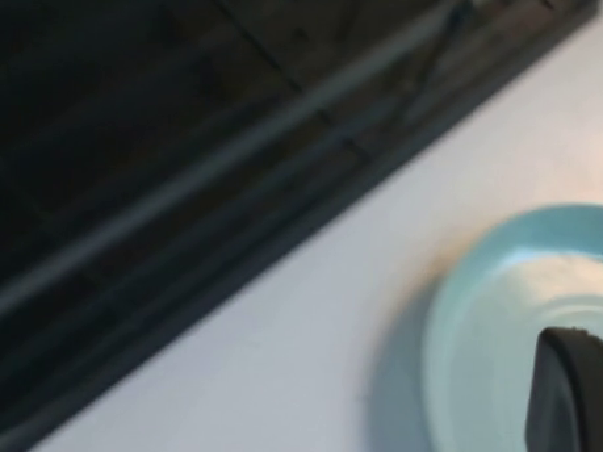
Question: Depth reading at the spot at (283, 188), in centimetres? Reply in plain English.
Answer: Looking through the camera, the spot at (283, 188) is about 32.4 centimetres away.

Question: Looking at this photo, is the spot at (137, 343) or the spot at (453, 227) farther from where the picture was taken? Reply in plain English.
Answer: From the camera's viewpoint, the farther of the spot at (137, 343) and the spot at (453, 227) is the spot at (453, 227).

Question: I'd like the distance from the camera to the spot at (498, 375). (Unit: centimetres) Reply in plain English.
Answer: The estimated depth of the spot at (498, 375) from the camera is 31.6 centimetres.

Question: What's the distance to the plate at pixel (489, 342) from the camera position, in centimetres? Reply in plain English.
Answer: From the look of it, the plate at pixel (489, 342) is 32.1 centimetres from the camera.

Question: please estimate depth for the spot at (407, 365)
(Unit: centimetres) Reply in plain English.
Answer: In camera coordinates, the spot at (407, 365) has a depth of 31.2 centimetres.

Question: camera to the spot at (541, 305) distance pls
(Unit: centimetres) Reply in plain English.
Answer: In camera coordinates, the spot at (541, 305) has a depth of 33.4 centimetres.

